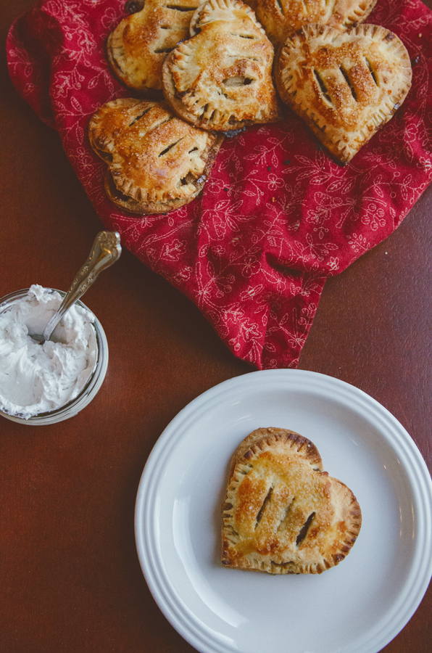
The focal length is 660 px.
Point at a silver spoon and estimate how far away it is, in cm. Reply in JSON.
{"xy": [85, 276], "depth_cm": 37.1}
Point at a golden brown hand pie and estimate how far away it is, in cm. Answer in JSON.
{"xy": [285, 508], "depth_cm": 40.2}
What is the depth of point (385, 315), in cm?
44.7
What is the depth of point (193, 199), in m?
0.428
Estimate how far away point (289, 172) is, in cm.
43.7
